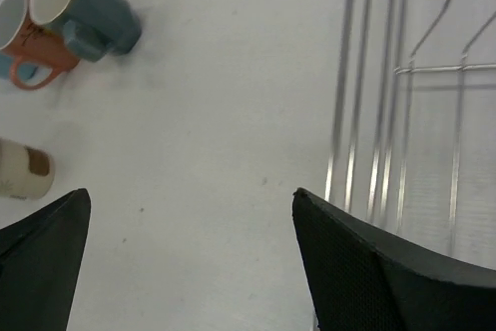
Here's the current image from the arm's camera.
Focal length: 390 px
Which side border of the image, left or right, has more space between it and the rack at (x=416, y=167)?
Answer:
left
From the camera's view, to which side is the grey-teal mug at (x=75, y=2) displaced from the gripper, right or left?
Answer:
left
